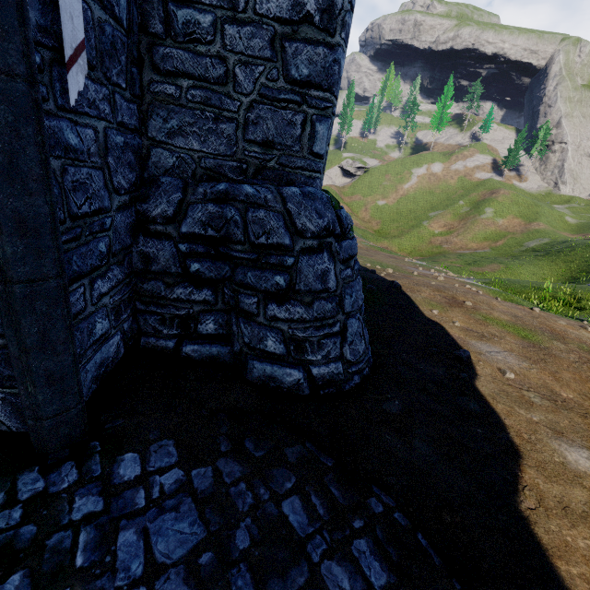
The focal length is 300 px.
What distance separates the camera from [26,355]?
2441 mm

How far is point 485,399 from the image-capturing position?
191 inches

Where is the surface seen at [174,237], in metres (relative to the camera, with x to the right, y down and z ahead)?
(-1.73, -0.83, 4.25)

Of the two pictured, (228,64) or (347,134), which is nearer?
(228,64)

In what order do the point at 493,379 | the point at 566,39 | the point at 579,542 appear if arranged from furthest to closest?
the point at 566,39 → the point at 493,379 → the point at 579,542

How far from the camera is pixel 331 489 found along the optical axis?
3066 millimetres

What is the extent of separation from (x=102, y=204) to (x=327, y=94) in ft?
10.9

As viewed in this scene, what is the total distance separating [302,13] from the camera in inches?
148

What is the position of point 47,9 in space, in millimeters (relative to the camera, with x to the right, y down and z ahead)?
(-1911, -2203, 2277)

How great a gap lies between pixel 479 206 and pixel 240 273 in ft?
216

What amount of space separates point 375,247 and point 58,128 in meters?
25.4

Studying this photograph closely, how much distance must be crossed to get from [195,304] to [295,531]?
3099 mm

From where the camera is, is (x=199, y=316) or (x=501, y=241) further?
(x=501, y=241)

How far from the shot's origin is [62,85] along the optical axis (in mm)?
2523

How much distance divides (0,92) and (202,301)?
3010 mm

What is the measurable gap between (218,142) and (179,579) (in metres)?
4.80

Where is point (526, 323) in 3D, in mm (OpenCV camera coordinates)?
(6699, 812, 8523)

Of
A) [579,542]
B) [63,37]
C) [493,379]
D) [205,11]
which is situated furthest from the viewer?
[493,379]

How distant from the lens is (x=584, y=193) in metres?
62.8

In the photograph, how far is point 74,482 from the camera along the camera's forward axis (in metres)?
2.74

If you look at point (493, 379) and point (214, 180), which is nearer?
point (214, 180)

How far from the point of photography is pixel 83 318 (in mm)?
3246

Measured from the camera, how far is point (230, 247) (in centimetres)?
424
